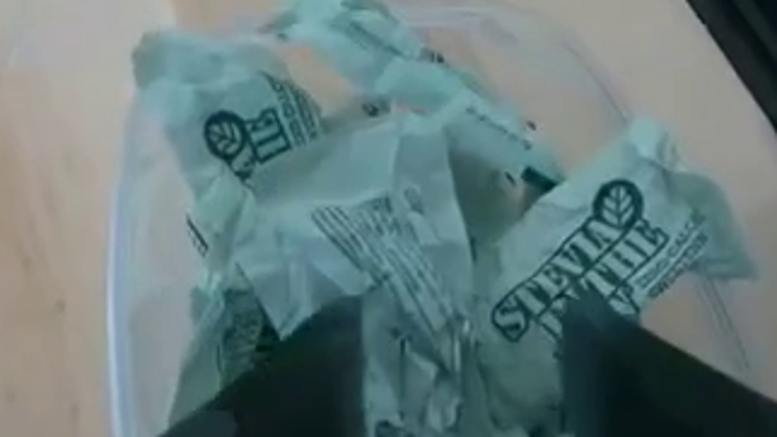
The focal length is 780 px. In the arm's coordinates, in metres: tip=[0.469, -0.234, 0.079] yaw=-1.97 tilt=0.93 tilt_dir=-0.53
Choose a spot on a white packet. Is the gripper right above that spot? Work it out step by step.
White packet: pixel (633, 225)
Spot straight below the gripper: (457, 348)
Error right in the picture ≈ 0.026 m
Error up in the picture ≈ 0.018 m
Picture right, in the arm's axes = (cos(yaw), sin(yaw)) = (cos(-1.97), sin(-1.97)) = (-0.389, -0.921)
Picture up, in the arm's axes = (-sin(yaw), cos(yaw)) = (0.921, -0.389)
Move = error right × picture right + error up × picture up = 0.026 × (-0.389, -0.921) + 0.018 × (0.921, -0.389) = (0.006, -0.031) m
Target = tip + move = (0.469, -0.234) + (0.006, -0.031) = (0.475, -0.265) m
Distance to move = √(0.006² + (-0.031)²) = 0.032 m
Lined up (within 0.02 m)? 0.032 ≥ 0.02, so no
